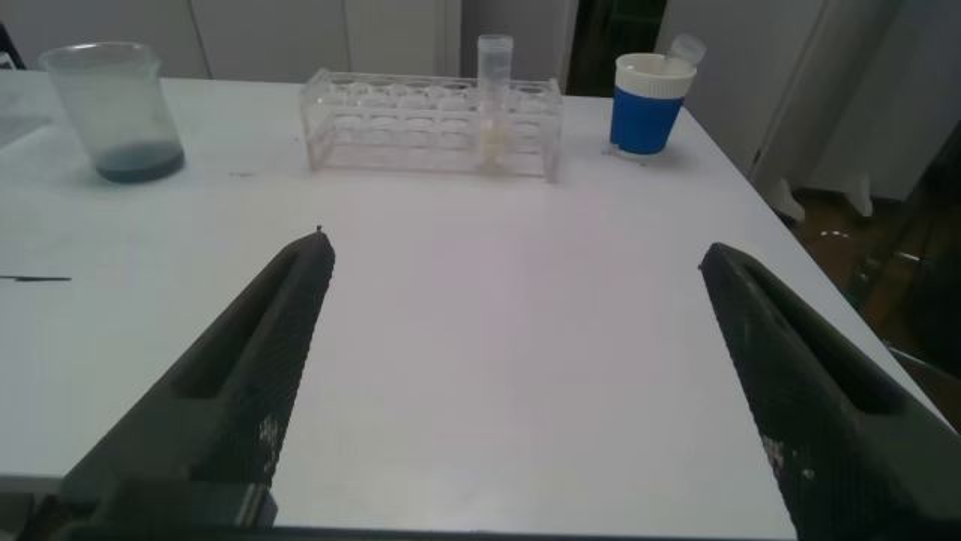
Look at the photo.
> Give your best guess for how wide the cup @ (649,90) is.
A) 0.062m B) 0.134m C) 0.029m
A
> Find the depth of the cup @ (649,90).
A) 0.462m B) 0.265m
A
